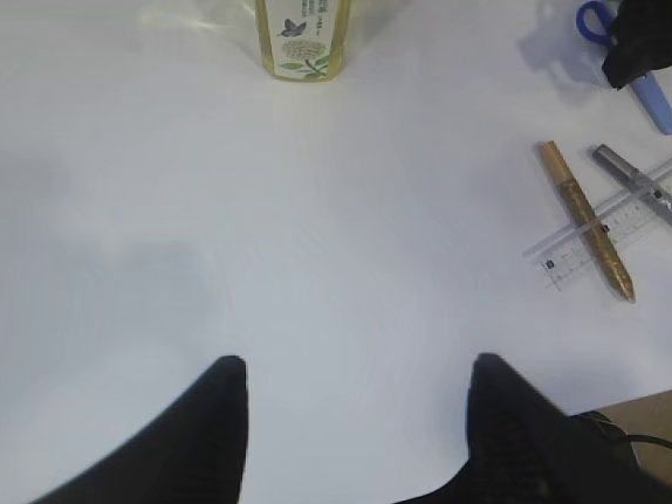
Am I right that the ruler seen at (623,221) is closer to the camera than the bottle seen at (302,34), or not?
Answer:
No
If I drew a straight line from the ruler seen at (623,221) to the bottle seen at (302,34), how long would it be? No need to be exact.
Answer:
Around 27 cm.
How far off is the spot at pixel (486,76) from the spot at pixel (112,359)? No need to be exact.
Answer:
34 cm
What's the range from the camera to the spot at pixel (9,394)? No need to be exact.
Answer:
About 37 cm.
What distance is the spot at pixel (626,389) from the camera at? No need to be exact.
Answer:
Its depth is about 40 cm.
Distance of the spot at pixel (367,346) from the lens? No need to be exact.
Answer:
Looks like 39 cm.
what is distance of the spot at pixel (124,165) to the camera
No need to be exact.
Answer:
Roughly 41 cm.
distance from camera to the spot at pixel (112,359)? No need to be exact.
Answer:
Estimated at 38 cm.
